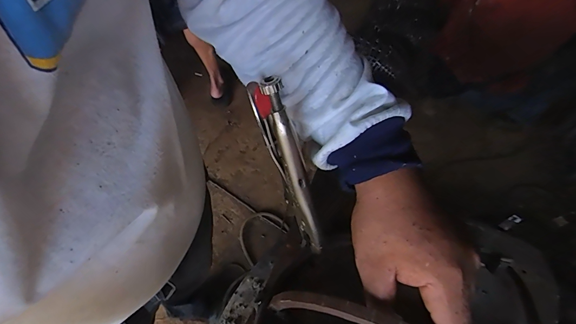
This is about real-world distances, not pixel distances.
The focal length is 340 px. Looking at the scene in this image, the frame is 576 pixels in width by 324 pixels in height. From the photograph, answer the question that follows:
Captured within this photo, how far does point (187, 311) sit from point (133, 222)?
86.3 centimetres

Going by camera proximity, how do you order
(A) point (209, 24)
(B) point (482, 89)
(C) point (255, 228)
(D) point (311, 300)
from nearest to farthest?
(D) point (311, 300) → (A) point (209, 24) → (C) point (255, 228) → (B) point (482, 89)

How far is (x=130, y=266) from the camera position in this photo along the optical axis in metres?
0.237

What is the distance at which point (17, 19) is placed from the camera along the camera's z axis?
0.448 ft

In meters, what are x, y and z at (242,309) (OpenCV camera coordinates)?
(-0.045, 0.146, 0.334)

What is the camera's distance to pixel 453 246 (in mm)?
226

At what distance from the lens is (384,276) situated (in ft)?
0.781

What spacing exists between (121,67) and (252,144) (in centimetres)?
125.6

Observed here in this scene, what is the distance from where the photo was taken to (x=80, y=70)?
0.199 meters

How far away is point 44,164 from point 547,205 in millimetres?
1962

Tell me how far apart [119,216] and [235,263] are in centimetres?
103.2

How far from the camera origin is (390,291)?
0.237 m

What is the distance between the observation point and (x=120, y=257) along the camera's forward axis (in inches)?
8.84

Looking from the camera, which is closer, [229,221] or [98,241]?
[98,241]

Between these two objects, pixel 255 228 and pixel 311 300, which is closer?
pixel 311 300

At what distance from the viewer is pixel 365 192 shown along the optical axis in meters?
0.252

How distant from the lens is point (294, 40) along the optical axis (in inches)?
10.11

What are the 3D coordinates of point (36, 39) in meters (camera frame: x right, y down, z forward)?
(-0.108, -0.052, 0.144)

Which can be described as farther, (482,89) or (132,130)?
(482,89)

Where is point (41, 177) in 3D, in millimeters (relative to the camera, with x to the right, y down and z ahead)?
(-134, 8, 183)

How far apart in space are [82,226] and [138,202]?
3.2cm

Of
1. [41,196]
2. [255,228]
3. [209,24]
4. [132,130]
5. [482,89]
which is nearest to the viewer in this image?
[41,196]

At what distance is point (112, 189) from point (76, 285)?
0.065m
